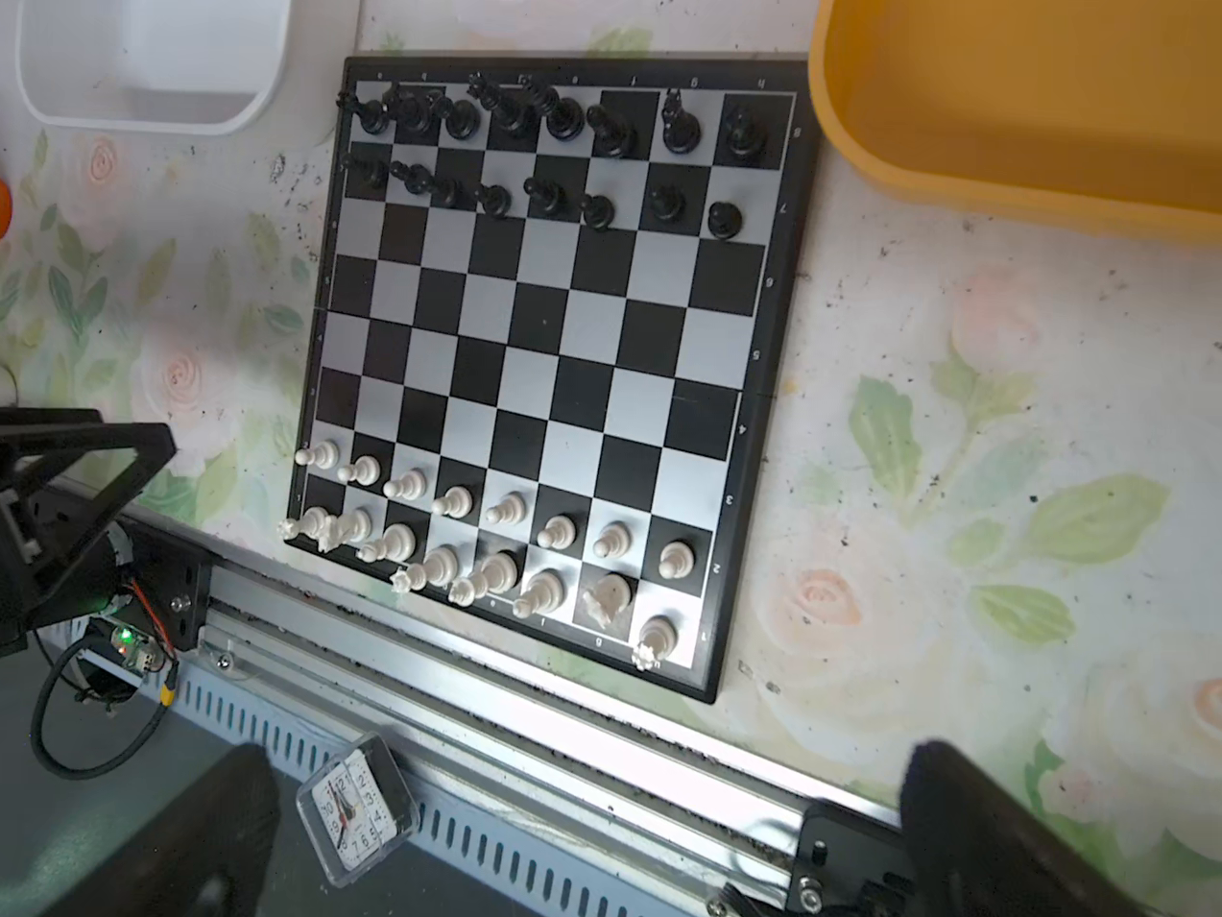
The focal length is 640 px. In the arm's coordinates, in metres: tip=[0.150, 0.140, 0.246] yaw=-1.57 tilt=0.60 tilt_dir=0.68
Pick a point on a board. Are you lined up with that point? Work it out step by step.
Board: at (546, 358)
Spot straight below the gripper: (775, 512)
Offset right in the image ~ -0.115 m
Offset up in the image ~ 0.072 m
Image right, in the arm's axes = (cos(yaw), sin(yaw)) = (cos(-1.57), sin(-1.57)) = (0.001, -1.000)
Image up, in the arm's axes = (-sin(yaw), cos(yaw)) = (1.000, 0.001)
Move = offset right * image right + offset up * image up = -0.115 * (0.001, -1.000) + 0.072 * (1.000, 0.001) = (0.072, 0.115) m
New position = tip + move = (0.150, 0.140) + (0.072, 0.115) = (0.222, 0.255) m
Distance to move = sqrt(0.072**2 + 0.115**2) = 0.136 m
Lined up (within 0.02 m)? 0.136 >= 0.02, so no
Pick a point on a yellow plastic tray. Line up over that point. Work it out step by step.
Yellow plastic tray: at (1180, 22)
Spot straight below the gripper: (775, 512)
Offset right in the image ~ 0.153 m
Offset up in the image ~ 0.188 m
Image right, in the arm's axes = (cos(yaw), sin(yaw)) = (cos(-1.57), sin(-1.57)) = (0.001, -1.000)
Image up, in the arm's axes = (-sin(yaw), cos(yaw)) = (1.000, 0.001)
Move = offset right * image right + offset up * image up = 0.153 * (0.001, -1.000) + 0.188 * (1.000, 0.001) = (0.188, -0.153) m
New position = tip + move = (0.150, 0.140) + (0.188, -0.153) = (0.338, -0.013) m
Distance to move = sqrt(0.188**2 + (-0.153)**2) = 0.242 m
Lined up to begin with (within 0.02 m)? 0.242 >= 0.02, so no
